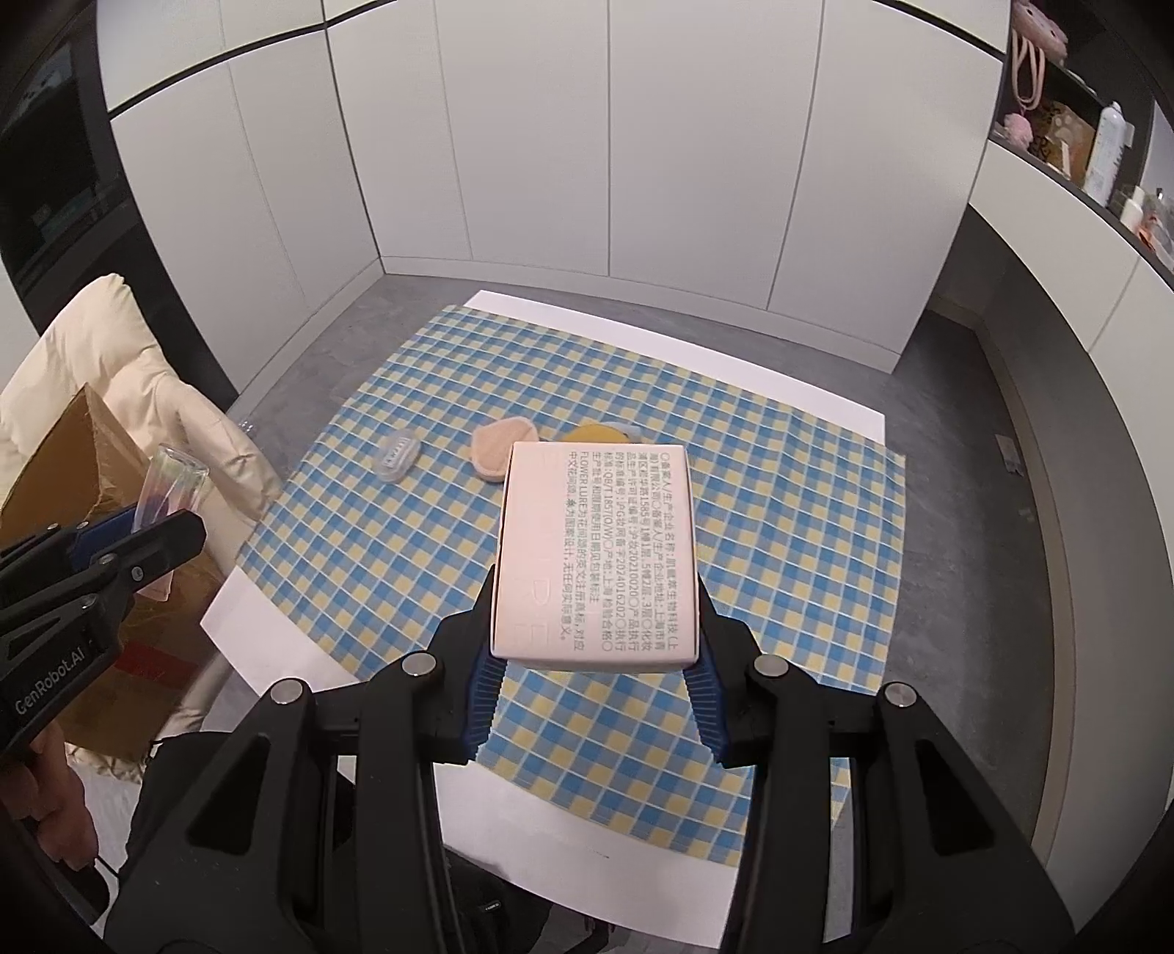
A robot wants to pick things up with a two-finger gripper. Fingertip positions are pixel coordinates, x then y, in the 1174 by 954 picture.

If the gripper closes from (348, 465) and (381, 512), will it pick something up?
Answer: No

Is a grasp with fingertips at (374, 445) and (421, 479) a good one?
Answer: Yes

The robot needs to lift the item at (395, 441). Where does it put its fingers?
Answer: [[380, 445], [418, 473]]

